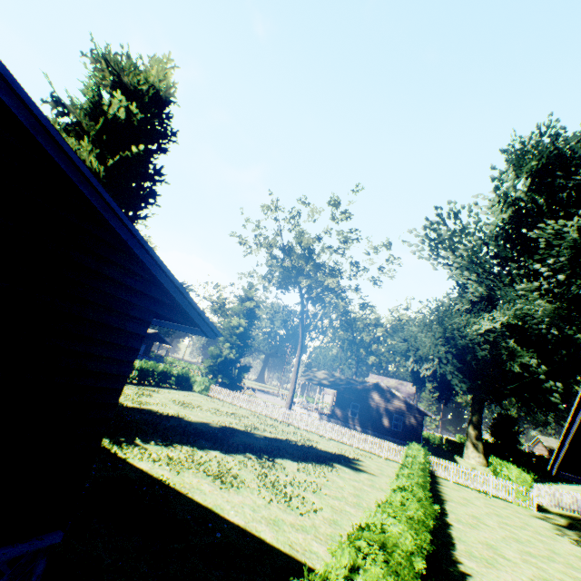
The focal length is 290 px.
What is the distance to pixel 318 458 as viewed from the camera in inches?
698

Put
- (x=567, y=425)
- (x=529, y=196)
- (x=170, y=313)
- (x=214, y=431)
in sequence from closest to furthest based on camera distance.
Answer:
1. (x=170, y=313)
2. (x=567, y=425)
3. (x=529, y=196)
4. (x=214, y=431)

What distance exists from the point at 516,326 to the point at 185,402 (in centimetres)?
3390

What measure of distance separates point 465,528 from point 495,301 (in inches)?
1204

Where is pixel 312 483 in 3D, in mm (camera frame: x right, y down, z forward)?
(1002, 8695, 13094)

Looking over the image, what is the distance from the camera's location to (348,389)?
3647cm

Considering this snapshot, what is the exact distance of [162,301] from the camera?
5449 millimetres

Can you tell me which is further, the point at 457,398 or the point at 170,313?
the point at 457,398

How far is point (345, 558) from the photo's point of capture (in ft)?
13.5

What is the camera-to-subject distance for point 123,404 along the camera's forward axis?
17.9 metres

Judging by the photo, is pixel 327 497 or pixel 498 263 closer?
pixel 327 497

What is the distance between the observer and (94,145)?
1596 cm

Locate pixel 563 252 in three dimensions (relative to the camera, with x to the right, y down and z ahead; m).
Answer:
(9.35, -1.29, 9.95)

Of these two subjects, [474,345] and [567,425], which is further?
[474,345]

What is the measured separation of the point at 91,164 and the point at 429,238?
18608mm

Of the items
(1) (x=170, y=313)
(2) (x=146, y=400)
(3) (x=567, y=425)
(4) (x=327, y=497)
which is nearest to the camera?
(1) (x=170, y=313)

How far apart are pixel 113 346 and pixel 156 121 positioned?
16778 millimetres

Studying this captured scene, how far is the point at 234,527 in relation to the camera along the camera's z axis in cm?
775

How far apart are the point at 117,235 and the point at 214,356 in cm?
3748

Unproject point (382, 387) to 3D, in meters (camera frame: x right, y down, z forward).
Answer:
(11.11, 11.66, 35.03)

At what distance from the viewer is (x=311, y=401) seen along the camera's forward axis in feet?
204

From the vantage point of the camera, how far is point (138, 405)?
1900 cm

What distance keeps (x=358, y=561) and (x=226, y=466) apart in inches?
376
